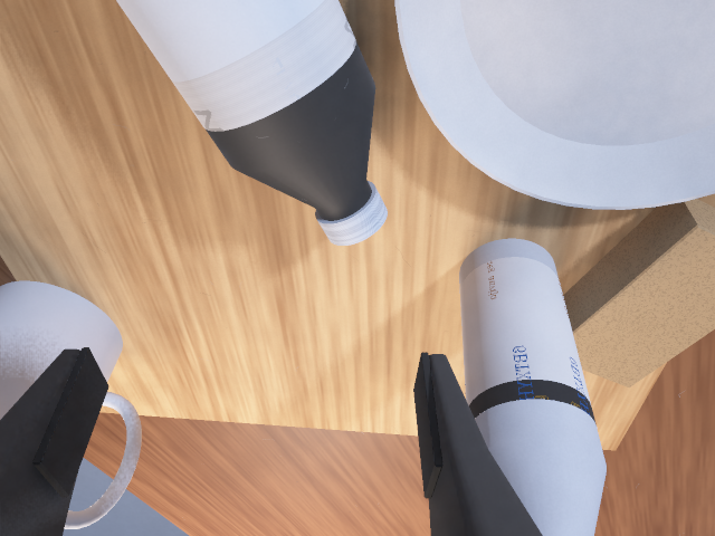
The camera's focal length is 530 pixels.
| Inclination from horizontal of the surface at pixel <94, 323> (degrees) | 87° |
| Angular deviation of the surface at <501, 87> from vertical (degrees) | 90° |
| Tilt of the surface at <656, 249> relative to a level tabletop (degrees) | 90° |
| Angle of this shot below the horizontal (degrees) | 47° |
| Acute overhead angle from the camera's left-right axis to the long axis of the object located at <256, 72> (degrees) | 65° |
